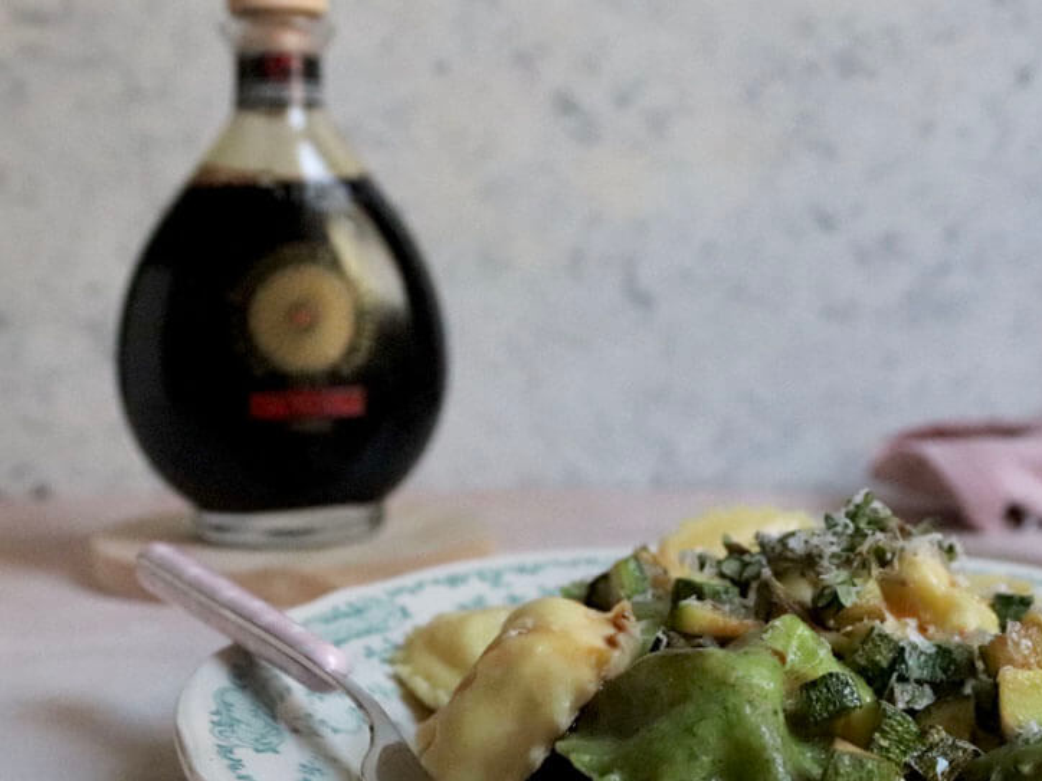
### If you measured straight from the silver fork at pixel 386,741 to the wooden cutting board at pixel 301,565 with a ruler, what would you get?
Roughly 186 mm.

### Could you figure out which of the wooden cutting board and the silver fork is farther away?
Farther: the wooden cutting board

